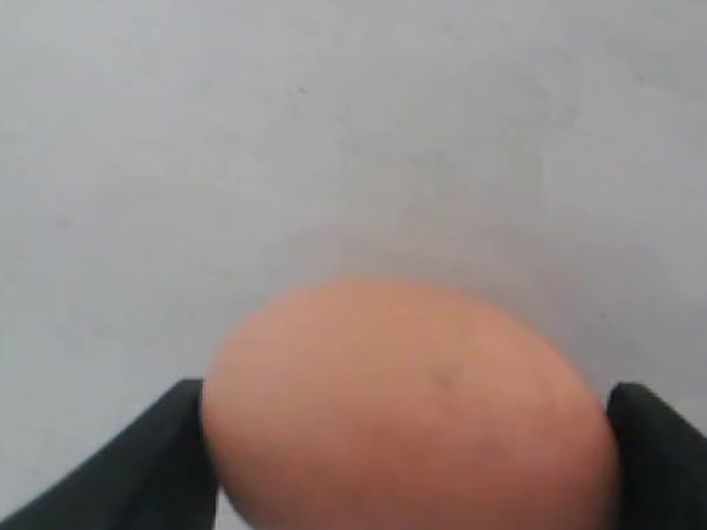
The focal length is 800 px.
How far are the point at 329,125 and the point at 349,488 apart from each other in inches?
2.58

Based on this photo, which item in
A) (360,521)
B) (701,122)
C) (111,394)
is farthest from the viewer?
(111,394)

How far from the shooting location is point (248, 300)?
14.5cm

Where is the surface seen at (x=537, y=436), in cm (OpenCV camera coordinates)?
(2.2, 2.0, 9.4)

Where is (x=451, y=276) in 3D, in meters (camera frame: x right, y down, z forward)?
(0.017, 0.002, 0.137)

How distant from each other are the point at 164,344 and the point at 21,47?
5.8cm

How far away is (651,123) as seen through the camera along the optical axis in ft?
0.415

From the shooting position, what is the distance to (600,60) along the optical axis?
0.414 ft

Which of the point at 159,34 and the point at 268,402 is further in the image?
the point at 159,34

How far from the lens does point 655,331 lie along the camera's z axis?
132mm

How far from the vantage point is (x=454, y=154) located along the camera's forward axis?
133mm

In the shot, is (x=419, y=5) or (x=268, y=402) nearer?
(x=268, y=402)

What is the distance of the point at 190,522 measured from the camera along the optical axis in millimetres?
109

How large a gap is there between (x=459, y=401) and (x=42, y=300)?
0.298ft

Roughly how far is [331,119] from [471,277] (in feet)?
0.119

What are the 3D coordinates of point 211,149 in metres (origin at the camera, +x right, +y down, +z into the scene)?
(-0.025, -0.020, 0.141)

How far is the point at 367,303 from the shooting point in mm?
103

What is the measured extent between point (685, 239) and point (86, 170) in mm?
104

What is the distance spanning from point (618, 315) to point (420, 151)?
0.044 meters

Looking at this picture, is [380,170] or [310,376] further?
[380,170]

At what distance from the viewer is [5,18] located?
0.144 m

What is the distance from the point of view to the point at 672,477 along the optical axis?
0.090 m

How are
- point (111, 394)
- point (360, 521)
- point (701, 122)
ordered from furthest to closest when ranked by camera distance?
1. point (111, 394)
2. point (701, 122)
3. point (360, 521)
